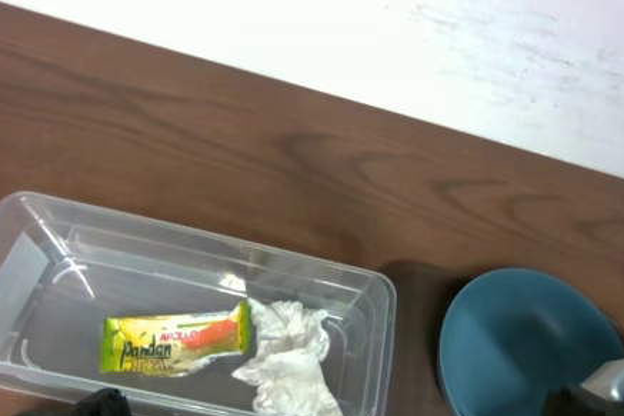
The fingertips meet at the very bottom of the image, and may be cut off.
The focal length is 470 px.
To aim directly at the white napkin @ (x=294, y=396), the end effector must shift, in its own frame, down.
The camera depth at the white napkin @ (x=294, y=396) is 396 millimetres.
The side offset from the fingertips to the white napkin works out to 33 millimetres left.
